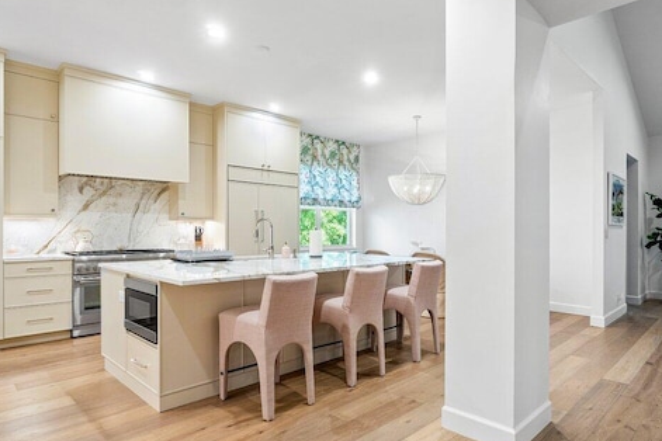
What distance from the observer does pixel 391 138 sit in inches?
298

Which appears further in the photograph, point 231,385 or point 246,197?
point 246,197

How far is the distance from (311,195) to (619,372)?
16.9ft

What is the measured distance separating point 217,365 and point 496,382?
1756 mm

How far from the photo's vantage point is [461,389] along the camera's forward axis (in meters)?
2.16

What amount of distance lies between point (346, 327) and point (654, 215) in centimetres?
629

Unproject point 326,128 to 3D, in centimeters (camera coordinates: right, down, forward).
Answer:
(-5, -150, 687)

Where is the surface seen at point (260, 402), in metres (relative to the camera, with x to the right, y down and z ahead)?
(-0.44, 1.15, 2.61)

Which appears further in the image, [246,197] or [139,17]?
[246,197]

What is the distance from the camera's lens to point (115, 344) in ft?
10.2

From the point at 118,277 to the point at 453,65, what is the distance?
2.68 m

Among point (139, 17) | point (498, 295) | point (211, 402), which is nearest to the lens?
point (498, 295)

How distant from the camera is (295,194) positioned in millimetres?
6214

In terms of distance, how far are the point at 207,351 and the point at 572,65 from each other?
4.09 m

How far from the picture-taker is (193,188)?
5473 millimetres

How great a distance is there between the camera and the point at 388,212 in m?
7.87

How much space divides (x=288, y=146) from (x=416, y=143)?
8.32 ft

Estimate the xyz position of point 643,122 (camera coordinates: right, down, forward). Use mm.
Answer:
(4850, -1512, 6263)

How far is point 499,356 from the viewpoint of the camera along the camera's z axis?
6.59 ft

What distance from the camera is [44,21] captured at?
3463 mm

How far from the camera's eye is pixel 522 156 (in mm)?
2049

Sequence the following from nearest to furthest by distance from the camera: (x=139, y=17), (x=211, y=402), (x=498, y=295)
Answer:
(x=498, y=295), (x=211, y=402), (x=139, y=17)

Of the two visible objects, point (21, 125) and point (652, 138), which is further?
point (652, 138)
